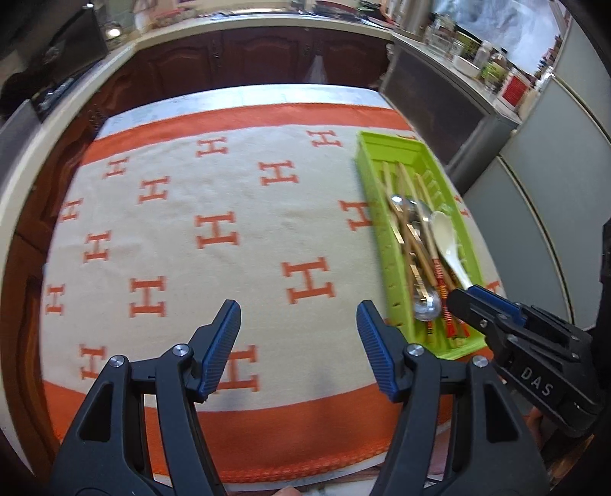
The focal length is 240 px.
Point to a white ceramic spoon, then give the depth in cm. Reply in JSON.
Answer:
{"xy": [448, 239], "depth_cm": 24.8}

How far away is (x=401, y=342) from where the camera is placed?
0.081 m

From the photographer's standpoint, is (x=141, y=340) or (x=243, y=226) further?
(x=243, y=226)

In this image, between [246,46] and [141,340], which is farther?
[246,46]

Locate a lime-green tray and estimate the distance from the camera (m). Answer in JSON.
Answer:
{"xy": [390, 267], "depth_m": 0.221}

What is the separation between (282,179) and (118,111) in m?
0.698

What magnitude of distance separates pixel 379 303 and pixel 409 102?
90.6cm

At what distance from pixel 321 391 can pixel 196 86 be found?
107.1cm

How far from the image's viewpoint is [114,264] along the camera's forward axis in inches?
8.43

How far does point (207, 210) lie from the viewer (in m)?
0.263

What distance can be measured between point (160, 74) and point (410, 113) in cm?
103.5

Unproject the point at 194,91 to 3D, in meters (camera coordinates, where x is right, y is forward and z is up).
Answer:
(-0.447, 0.777, 0.624)

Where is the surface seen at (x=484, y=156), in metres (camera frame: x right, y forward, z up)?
(0.587, 0.541, 0.263)

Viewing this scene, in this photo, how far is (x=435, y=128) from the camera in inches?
26.54

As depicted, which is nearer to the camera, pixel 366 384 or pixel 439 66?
pixel 366 384

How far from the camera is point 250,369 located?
0.186 meters

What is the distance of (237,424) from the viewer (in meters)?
0.158

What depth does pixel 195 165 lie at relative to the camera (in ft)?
0.969

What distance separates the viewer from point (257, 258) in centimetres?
24.0
